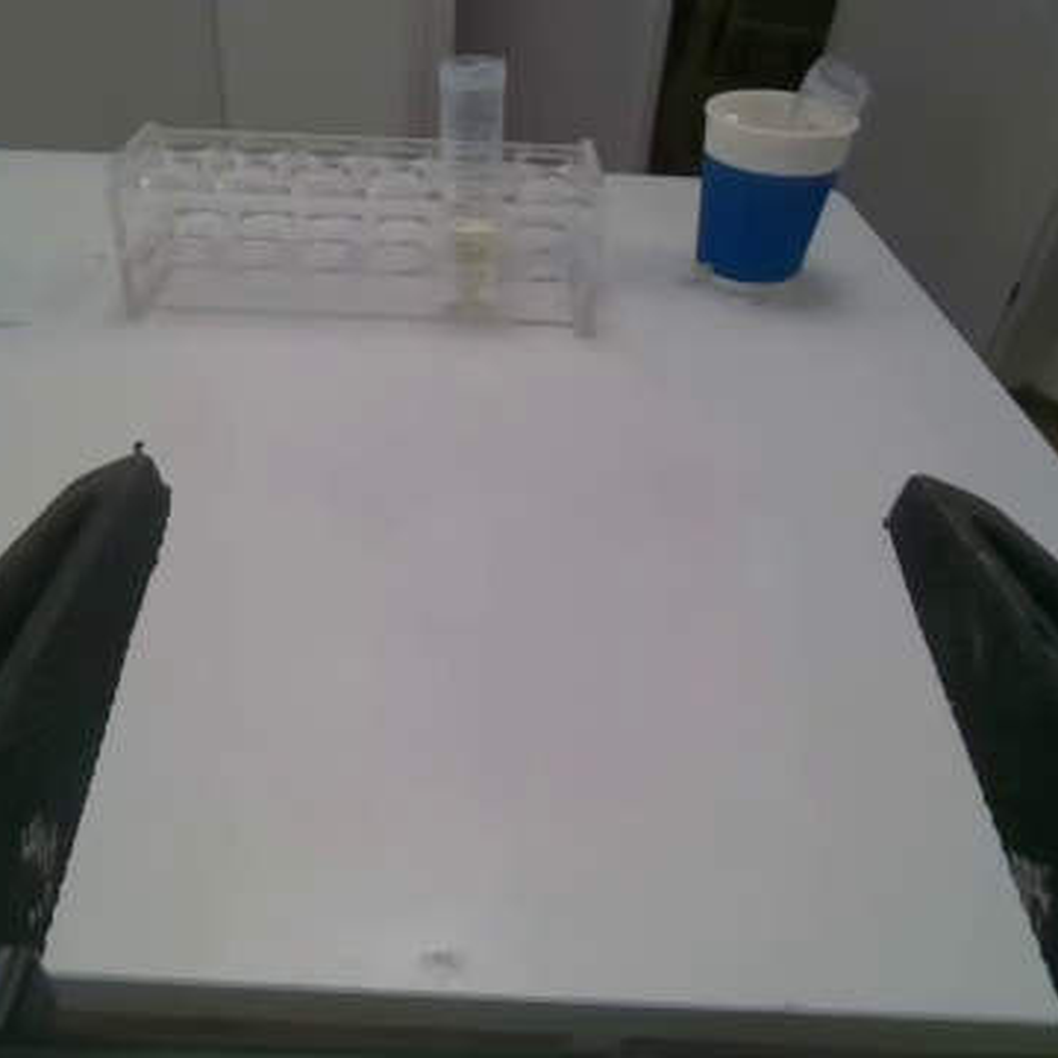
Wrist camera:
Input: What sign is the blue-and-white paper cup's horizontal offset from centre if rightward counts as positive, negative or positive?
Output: positive
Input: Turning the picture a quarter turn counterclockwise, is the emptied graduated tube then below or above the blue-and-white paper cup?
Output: below
